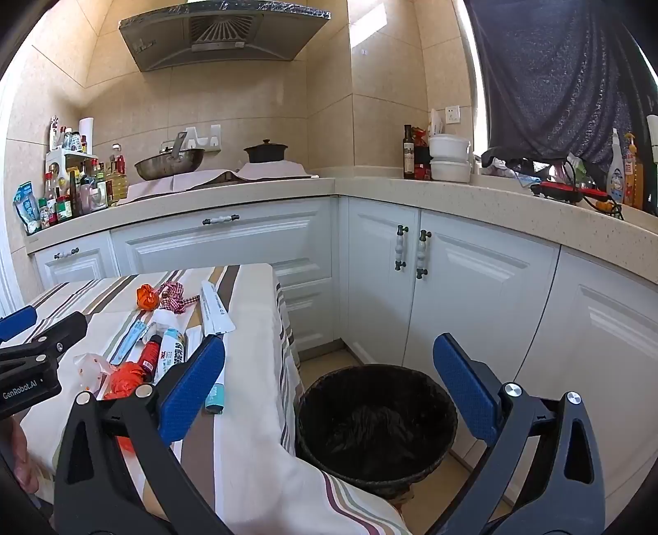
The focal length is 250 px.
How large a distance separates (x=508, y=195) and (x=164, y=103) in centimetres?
147.5

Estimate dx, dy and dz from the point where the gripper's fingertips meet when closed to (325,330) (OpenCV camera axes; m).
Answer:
(-0.019, 0.242, 0.949)

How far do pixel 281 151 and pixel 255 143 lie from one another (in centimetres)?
31.2

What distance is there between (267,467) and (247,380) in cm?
10.4

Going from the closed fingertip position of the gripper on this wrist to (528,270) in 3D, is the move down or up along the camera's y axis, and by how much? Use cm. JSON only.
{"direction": "up", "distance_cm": 2.9}

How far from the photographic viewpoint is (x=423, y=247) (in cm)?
55.5

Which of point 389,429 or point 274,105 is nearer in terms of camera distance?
point 389,429

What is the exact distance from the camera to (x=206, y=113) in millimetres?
1028

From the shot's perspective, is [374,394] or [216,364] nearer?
[216,364]

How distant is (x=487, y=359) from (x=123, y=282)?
2.825 feet

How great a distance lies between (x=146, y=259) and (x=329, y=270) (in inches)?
26.47

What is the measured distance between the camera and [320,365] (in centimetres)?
106.6

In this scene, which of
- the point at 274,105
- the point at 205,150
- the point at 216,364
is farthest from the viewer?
the point at 274,105

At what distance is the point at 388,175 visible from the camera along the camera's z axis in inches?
40.71

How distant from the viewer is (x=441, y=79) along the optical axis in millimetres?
891

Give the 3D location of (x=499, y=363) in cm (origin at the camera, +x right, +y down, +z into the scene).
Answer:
(35.1, 20.1, 41.1)

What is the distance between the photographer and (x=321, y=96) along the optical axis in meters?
1.08

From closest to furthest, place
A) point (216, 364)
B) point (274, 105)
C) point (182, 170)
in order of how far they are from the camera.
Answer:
point (216, 364)
point (182, 170)
point (274, 105)

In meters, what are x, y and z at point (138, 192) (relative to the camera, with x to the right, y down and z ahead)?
(-0.691, -0.264, 0.695)

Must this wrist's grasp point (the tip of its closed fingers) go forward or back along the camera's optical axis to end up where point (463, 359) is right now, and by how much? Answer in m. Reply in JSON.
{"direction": "back", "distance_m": 0.047}

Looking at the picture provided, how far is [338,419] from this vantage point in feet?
1.53

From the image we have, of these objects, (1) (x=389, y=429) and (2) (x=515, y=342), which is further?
(1) (x=389, y=429)

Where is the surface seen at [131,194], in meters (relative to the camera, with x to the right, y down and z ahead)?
(-0.717, -0.258, 0.682)

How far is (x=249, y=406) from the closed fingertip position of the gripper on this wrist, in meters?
0.14

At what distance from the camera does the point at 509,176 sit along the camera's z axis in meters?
0.75

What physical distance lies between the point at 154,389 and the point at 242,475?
13.1 cm

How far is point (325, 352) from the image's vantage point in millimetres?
1121
